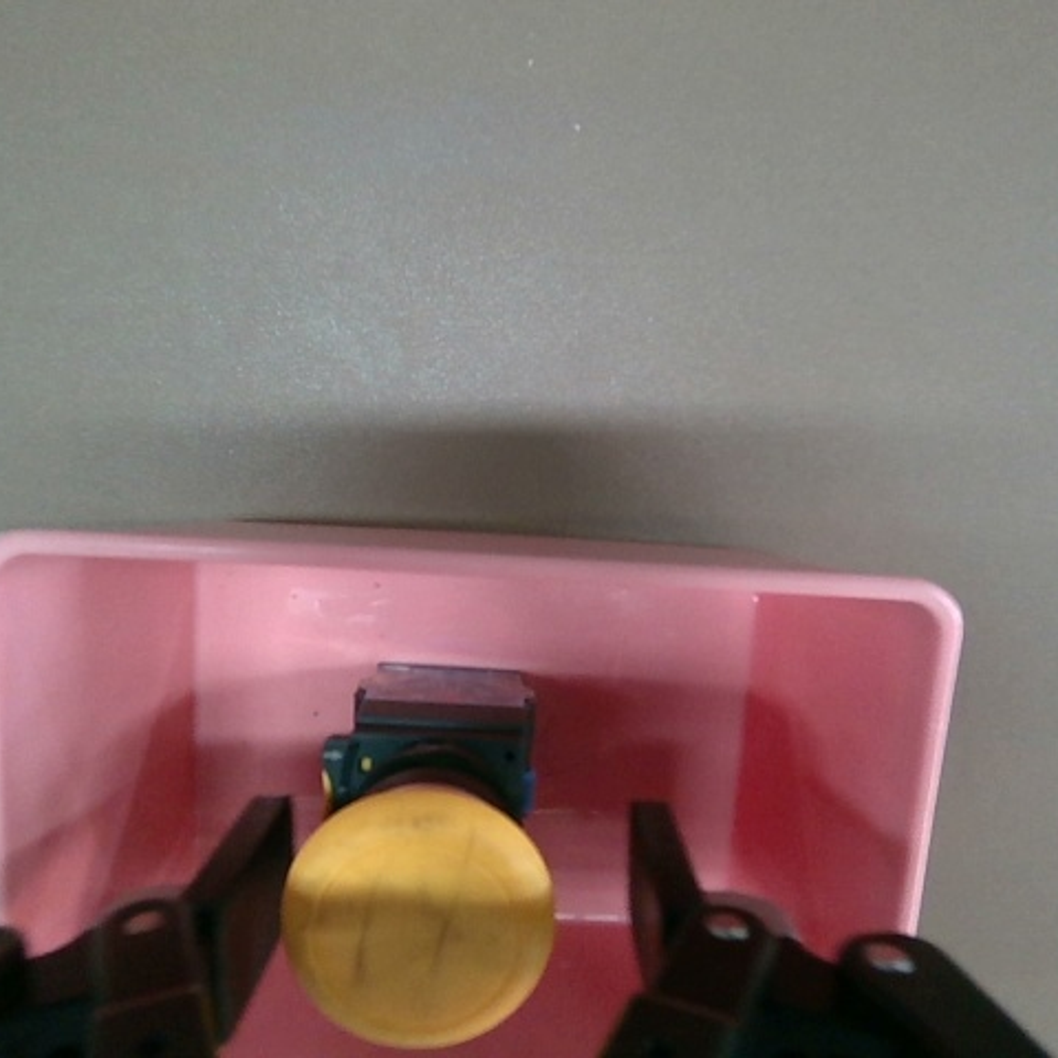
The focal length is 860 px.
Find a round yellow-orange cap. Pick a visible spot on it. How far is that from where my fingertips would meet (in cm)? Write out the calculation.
Where the fingertips would meet: at (467, 843), depth ≈ 16.4 cm
Round yellow-orange cap: at (417, 893), depth ≈ 11.8 cm
Forward = object depth - fingertip depth = 11.8 - 16.4 = -4.6 cm
Right of the fingertips ≈ -0.4 cm
Down from the fingertips ≈ -0.9 cm
Distance = √(forward² + right² + down²) = √((-4.6)² + (-0.4)² + (-0.9)²) = 4.7 cm
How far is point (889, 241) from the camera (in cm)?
18.8
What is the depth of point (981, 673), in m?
0.204
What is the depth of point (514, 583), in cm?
19.2
